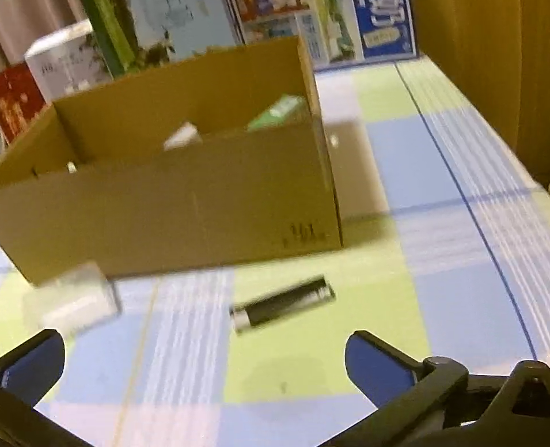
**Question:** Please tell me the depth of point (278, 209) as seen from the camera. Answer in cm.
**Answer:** 34.4 centimeters

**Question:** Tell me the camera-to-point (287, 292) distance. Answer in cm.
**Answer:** 34.0 centimeters

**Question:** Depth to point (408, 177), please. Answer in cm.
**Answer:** 43.2 centimeters

